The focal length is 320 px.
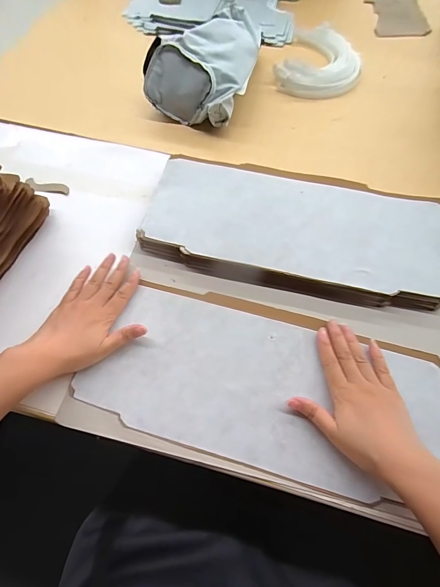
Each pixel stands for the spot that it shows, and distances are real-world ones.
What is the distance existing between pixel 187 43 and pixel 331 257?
44.4cm

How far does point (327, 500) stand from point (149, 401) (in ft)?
0.721

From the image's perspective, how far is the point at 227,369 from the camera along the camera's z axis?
1.297ft

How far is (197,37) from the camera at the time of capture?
1.830 ft

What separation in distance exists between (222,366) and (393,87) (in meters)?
0.675

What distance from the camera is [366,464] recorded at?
32.0cm

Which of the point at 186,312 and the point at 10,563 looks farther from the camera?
the point at 10,563

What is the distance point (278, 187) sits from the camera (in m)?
0.498

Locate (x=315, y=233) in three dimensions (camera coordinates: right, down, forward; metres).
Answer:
(0.138, -0.086, 0.464)

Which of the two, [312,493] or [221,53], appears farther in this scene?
[221,53]

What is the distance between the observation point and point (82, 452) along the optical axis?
1131 mm

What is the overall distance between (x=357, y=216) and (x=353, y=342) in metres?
0.191

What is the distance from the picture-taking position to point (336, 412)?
35.7 centimetres

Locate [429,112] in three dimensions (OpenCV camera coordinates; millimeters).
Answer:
(401, -345, 614)

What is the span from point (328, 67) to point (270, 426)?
2.264 feet

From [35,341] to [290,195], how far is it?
396 millimetres

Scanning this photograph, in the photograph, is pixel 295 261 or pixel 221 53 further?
pixel 221 53

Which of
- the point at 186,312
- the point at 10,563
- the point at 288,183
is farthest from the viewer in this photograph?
the point at 10,563

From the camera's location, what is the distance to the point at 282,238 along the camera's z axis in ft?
1.512

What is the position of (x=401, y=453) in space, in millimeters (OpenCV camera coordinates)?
(173, 152, 306)

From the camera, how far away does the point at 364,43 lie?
2.416 feet

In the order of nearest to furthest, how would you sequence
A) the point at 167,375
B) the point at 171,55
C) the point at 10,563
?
the point at 167,375, the point at 171,55, the point at 10,563

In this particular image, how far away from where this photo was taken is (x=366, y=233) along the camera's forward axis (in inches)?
18.00
